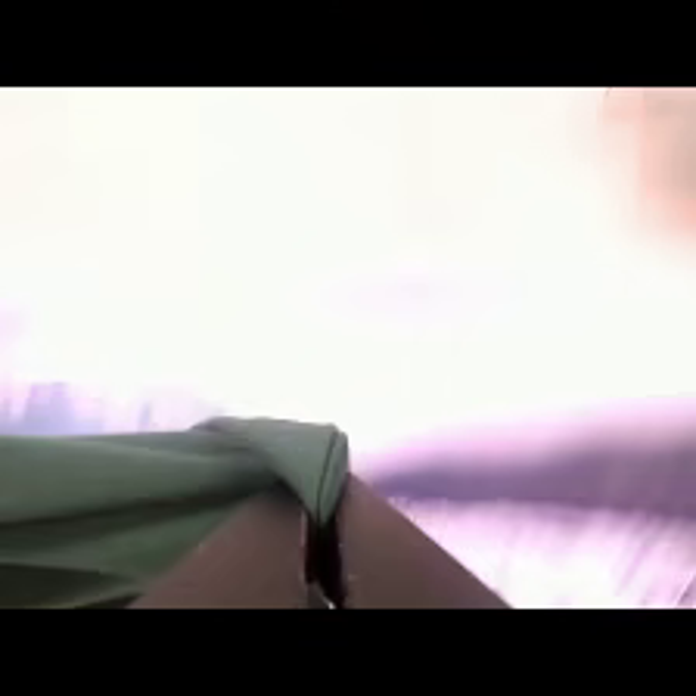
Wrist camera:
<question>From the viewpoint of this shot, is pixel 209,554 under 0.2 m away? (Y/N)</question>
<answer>Y</answer>
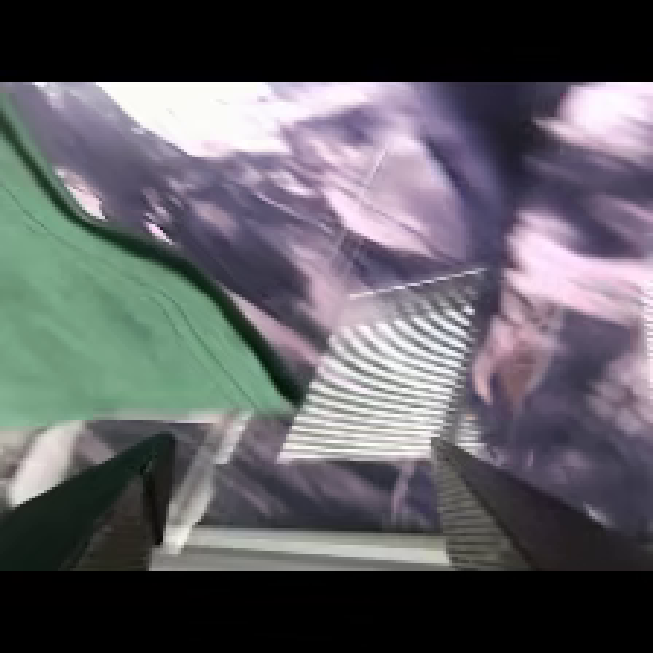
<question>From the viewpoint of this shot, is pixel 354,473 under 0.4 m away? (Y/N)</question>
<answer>Y</answer>
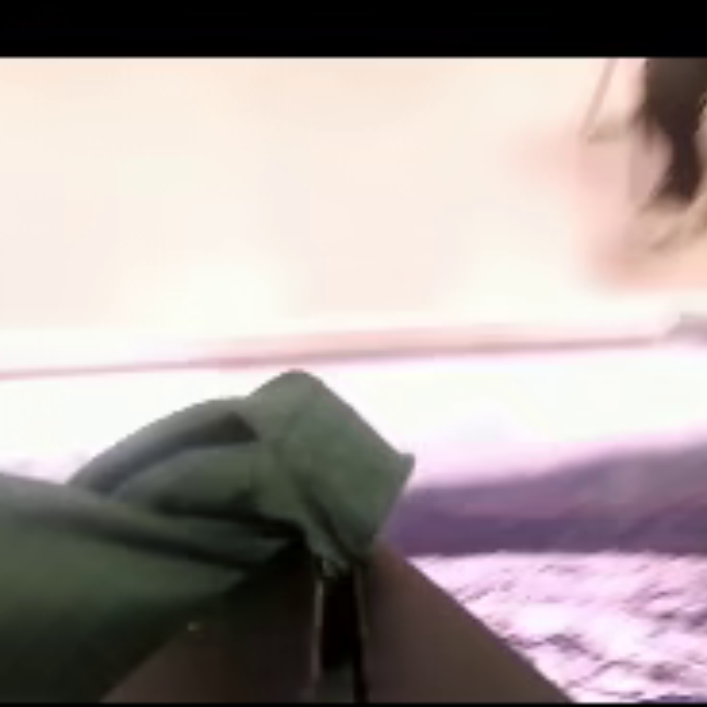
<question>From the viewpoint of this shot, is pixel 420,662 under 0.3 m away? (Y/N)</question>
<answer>Y</answer>
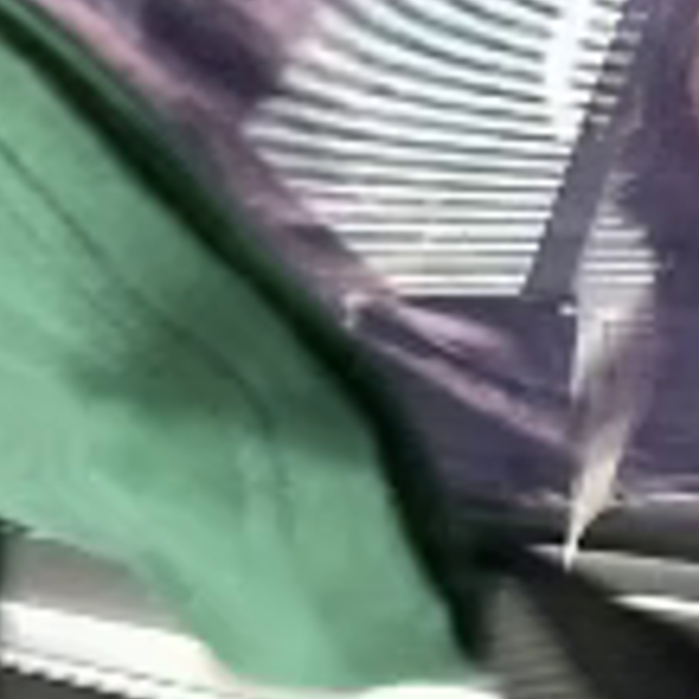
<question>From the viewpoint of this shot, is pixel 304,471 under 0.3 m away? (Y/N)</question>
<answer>Y</answer>
